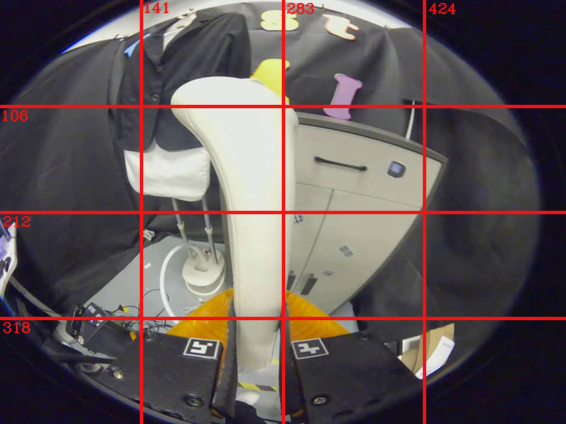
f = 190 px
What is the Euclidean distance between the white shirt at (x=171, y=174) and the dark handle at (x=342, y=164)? 469 mm.
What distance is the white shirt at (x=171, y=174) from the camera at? 487 mm.
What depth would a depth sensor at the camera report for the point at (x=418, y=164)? 344 mm.
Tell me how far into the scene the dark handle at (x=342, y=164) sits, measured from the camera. 364 mm.
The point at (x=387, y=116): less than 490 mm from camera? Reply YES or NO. NO.
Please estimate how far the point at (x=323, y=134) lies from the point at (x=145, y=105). 515 mm.
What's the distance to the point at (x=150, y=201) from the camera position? 1256 mm.
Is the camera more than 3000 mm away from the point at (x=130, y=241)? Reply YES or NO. NO.
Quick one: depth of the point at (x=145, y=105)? 358 mm.
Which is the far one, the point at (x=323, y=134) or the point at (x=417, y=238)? The point at (x=417, y=238).
